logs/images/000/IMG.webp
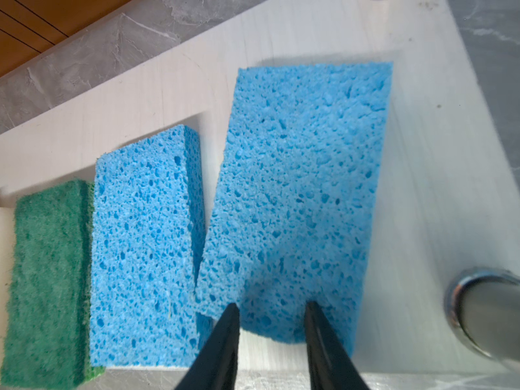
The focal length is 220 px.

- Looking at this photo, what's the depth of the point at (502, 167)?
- About 8.4 cm
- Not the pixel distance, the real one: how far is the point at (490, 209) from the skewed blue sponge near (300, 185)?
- About 7.8 cm
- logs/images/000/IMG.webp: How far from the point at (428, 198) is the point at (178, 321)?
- About 13.9 cm
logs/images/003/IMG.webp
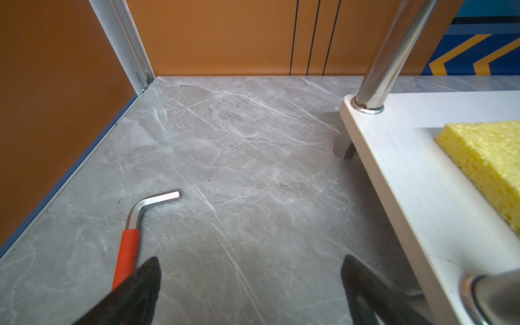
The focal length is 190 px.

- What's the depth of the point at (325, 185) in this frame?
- About 21.2 cm
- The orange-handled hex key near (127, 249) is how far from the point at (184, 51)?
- About 38.4 cm
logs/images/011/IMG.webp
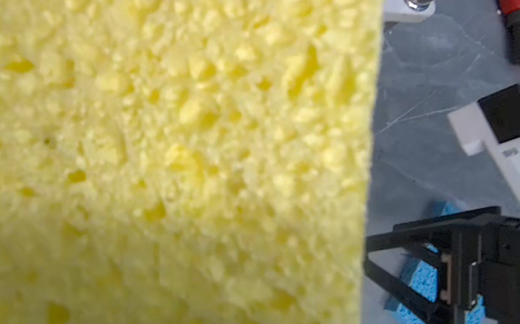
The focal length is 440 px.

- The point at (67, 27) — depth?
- About 6.0 cm
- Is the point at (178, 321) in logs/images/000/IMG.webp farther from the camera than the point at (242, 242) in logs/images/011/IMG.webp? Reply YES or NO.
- YES
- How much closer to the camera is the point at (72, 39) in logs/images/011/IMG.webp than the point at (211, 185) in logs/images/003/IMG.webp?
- 15.2 cm
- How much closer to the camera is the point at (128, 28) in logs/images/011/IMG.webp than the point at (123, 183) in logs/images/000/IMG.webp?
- 9.0 cm
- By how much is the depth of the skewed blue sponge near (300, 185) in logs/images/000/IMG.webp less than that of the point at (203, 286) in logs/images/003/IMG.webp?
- 4.8 cm
